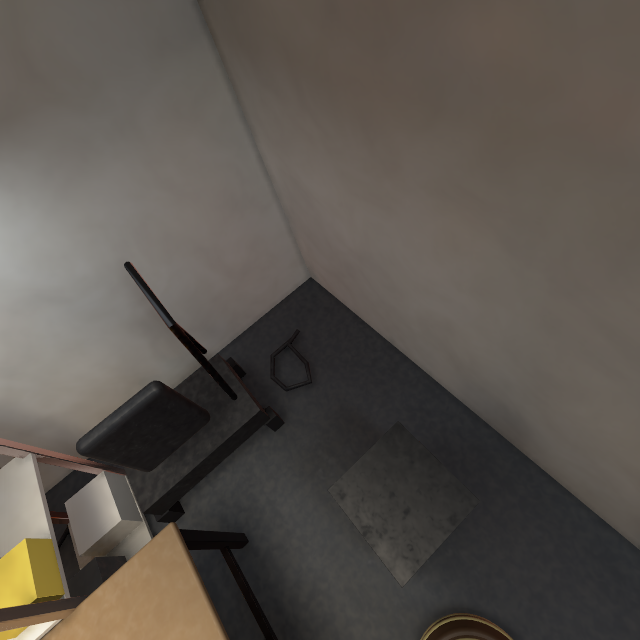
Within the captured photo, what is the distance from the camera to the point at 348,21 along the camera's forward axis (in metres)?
0.97

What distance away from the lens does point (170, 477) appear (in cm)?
206.2

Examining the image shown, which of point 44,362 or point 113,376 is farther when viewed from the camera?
point 113,376

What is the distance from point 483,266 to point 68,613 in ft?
6.79

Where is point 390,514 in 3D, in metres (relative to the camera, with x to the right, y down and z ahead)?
(0.294, 0.811, 1.480)

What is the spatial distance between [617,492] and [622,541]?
458 millimetres

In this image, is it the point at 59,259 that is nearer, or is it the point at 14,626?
the point at 14,626

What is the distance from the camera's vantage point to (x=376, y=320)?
2.49 meters

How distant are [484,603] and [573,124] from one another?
206.6cm

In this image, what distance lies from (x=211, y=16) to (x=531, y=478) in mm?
2742

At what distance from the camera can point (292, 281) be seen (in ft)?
9.76

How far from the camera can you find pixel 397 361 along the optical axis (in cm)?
249.2

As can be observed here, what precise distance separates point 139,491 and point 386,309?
181.1 centimetres

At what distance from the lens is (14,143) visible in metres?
1.42

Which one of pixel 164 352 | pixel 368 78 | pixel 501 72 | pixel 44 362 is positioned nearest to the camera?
pixel 501 72

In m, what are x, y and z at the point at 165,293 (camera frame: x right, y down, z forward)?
(-0.985, -0.169, 2.263)

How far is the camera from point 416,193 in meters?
1.24

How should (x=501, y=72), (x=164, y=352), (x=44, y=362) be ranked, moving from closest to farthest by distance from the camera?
1. (x=501, y=72)
2. (x=44, y=362)
3. (x=164, y=352)

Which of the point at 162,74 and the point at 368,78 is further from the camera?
the point at 162,74

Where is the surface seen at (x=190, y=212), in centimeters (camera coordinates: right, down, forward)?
(-75.0, -62.2, 205.4)

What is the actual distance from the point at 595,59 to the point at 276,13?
1014 mm

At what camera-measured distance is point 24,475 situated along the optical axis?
5.818 ft

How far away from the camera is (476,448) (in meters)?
2.09
